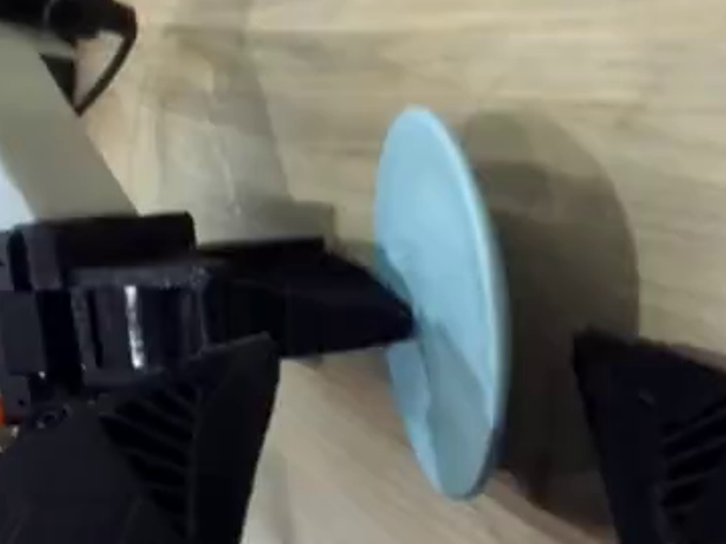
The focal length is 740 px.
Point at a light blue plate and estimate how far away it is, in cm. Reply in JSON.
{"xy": [437, 244], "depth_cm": 22.1}
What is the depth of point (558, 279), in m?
0.219
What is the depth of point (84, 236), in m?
0.242
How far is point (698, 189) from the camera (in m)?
0.185
